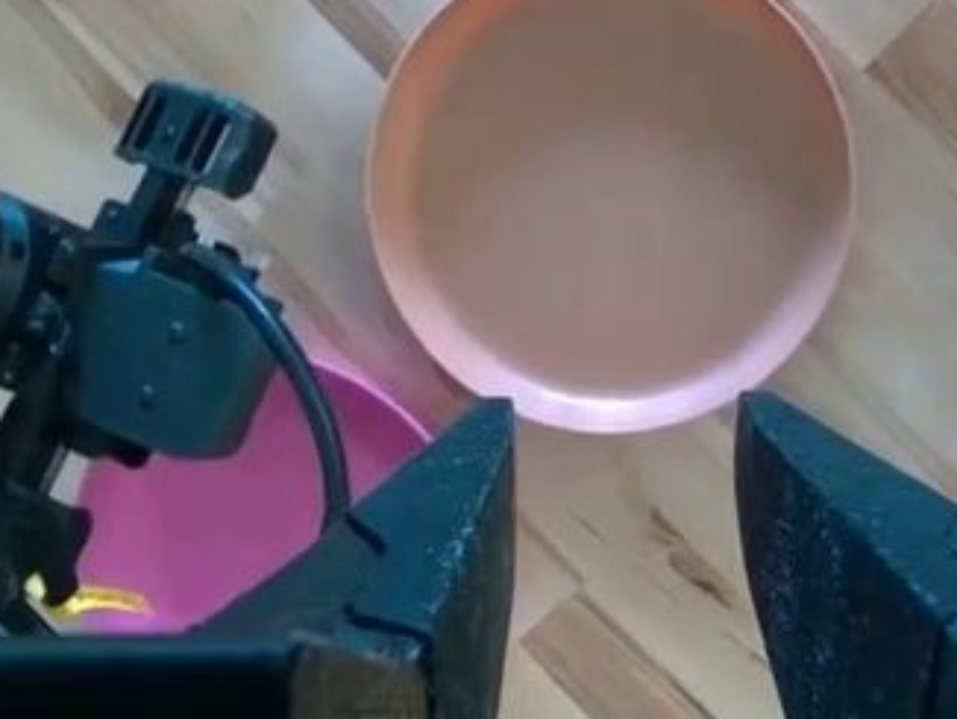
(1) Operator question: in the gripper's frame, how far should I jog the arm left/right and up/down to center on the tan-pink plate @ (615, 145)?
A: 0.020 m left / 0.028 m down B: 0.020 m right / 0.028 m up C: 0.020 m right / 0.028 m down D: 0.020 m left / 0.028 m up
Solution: C
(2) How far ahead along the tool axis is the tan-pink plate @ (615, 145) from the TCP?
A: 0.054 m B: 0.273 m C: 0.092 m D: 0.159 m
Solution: B
